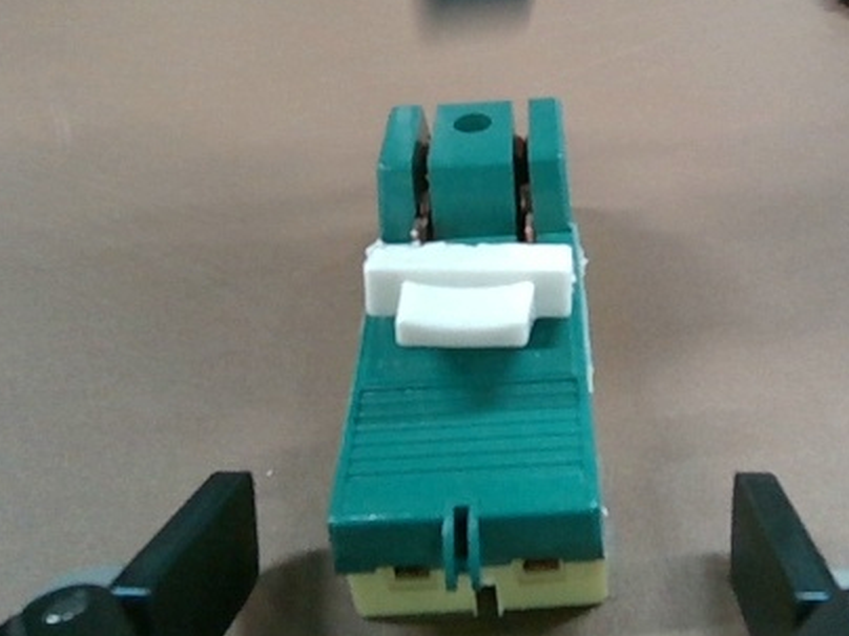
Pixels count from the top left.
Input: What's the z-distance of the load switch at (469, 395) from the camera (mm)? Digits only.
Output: 143
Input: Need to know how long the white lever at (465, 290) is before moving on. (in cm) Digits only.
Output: 4.0
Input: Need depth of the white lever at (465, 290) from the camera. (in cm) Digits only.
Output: 15.4
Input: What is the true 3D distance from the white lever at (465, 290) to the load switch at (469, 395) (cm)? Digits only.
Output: 2.1
